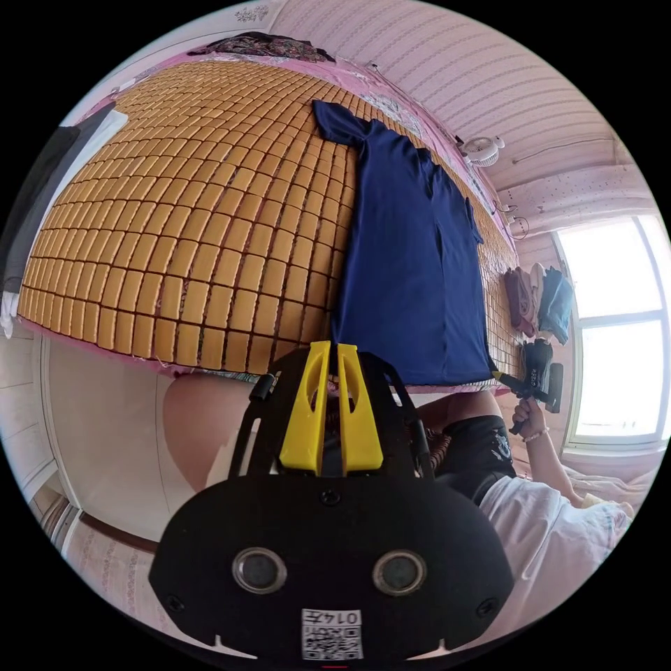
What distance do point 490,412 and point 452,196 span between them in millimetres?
600

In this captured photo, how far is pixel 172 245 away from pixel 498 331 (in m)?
0.754

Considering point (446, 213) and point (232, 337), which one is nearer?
point (232, 337)

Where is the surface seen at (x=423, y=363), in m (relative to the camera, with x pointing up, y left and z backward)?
(-0.031, -0.128, -0.276)

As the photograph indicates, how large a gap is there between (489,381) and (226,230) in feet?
2.119

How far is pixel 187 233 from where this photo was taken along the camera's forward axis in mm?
136

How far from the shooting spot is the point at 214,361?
15.4 centimetres

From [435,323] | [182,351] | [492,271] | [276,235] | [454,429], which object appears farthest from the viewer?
[492,271]

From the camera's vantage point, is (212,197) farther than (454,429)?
No

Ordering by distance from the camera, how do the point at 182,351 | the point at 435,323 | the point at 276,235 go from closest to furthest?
the point at 182,351 < the point at 276,235 < the point at 435,323

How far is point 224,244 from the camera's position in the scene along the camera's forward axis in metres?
0.155

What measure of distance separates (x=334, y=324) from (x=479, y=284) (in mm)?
444

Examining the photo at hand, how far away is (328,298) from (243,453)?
170 millimetres

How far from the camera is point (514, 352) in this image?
0.610 meters

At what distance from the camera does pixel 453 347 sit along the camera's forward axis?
12.70 inches

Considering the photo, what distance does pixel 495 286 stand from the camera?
0.519m

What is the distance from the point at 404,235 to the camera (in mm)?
275

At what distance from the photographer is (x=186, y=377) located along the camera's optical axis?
0.159 m

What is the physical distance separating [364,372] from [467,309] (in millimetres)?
387

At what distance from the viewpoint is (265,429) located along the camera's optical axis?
68 mm

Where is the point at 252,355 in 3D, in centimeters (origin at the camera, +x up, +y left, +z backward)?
(-1.2, 7.8, -17.0)

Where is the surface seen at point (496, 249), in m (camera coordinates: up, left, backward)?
(0.393, -0.669, -0.613)

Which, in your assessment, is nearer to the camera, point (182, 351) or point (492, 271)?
point (182, 351)
